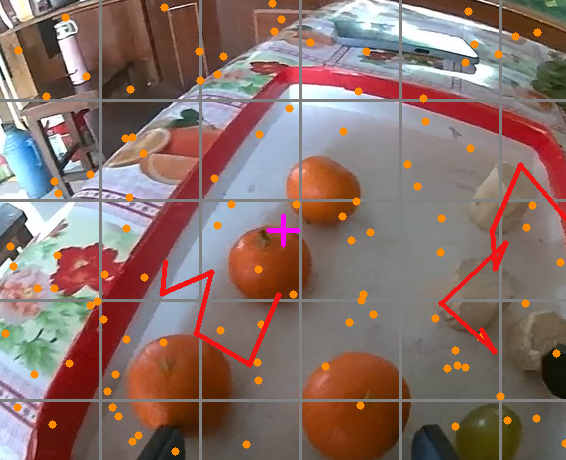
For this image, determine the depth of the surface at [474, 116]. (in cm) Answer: 25.1 cm.
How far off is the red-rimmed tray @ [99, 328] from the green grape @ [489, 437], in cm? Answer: 14.5 cm.
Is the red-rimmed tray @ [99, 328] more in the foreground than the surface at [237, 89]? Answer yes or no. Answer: Yes.
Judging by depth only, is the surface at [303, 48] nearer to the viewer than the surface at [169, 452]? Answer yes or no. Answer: No.
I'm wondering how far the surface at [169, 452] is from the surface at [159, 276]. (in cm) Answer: 9.2 cm.
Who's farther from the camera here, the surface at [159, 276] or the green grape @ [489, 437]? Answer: The surface at [159, 276].
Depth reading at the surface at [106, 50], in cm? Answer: 126.9 cm.
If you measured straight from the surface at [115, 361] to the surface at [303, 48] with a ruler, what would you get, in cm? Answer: 35.3 cm.
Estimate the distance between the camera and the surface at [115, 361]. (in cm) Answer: 14.0 cm.
